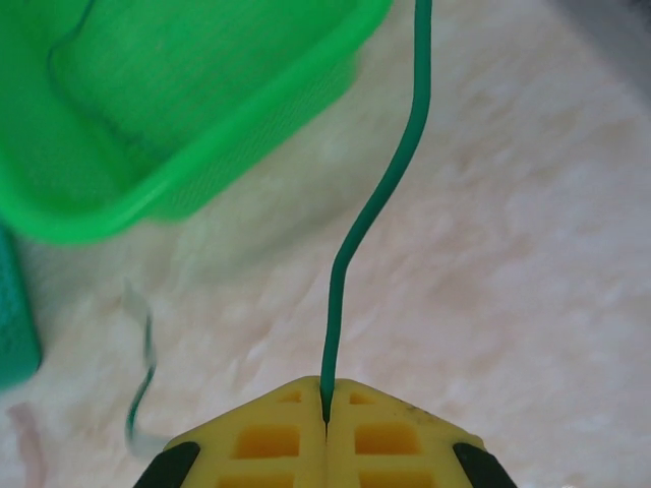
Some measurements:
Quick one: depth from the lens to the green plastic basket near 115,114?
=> 33.1 cm
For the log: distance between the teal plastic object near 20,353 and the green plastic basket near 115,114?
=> 19.8 cm
